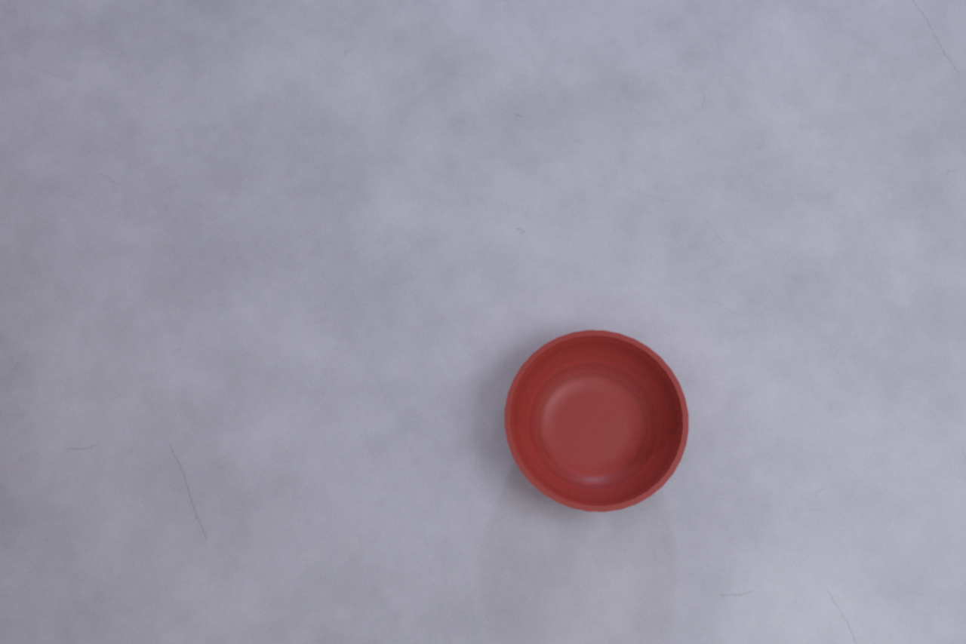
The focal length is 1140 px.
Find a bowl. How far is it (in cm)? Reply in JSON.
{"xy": [596, 421], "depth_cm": 60.4}
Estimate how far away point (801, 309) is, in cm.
62.4
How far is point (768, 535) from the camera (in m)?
0.59
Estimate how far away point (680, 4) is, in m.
0.67
